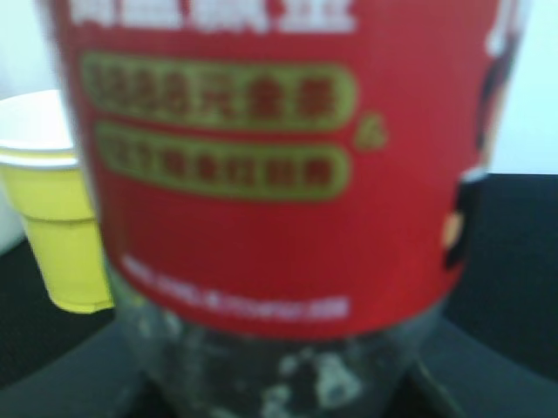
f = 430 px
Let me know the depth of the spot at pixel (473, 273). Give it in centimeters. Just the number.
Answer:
26.0
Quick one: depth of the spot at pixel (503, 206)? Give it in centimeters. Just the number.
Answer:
33.0
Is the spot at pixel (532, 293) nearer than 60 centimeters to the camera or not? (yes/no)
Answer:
yes
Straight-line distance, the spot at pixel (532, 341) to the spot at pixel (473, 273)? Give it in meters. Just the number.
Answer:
0.052
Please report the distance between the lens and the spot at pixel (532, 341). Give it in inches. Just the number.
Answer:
8.5
